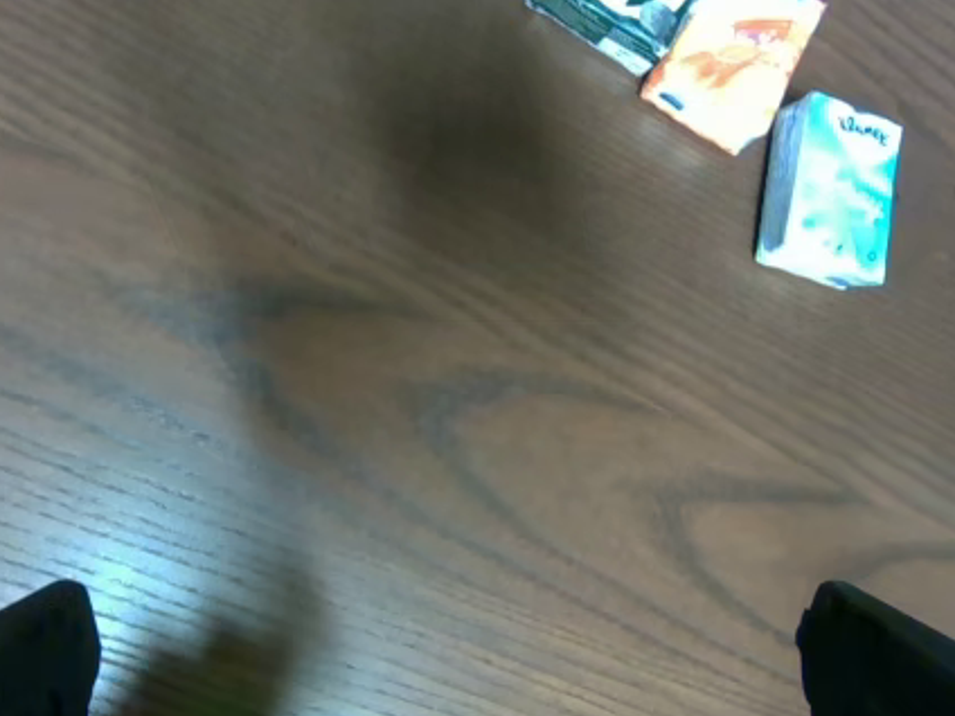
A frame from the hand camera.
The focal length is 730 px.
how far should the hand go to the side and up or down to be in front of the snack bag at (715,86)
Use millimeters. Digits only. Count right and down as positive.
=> 113, -45
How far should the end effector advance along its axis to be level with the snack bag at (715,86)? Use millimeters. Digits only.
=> 252
